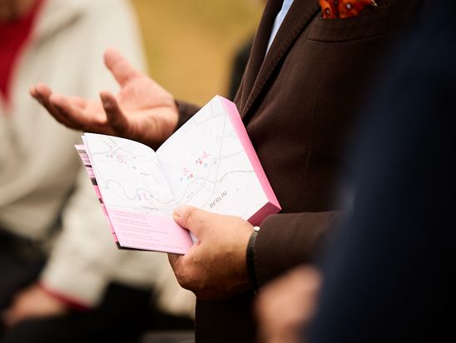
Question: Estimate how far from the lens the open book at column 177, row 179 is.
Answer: Depth: 1352 mm.

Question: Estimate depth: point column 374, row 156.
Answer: Approximately 900 mm.

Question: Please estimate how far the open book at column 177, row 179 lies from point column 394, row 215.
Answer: Just about 498 mm.

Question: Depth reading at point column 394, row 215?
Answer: Close to 892 mm.

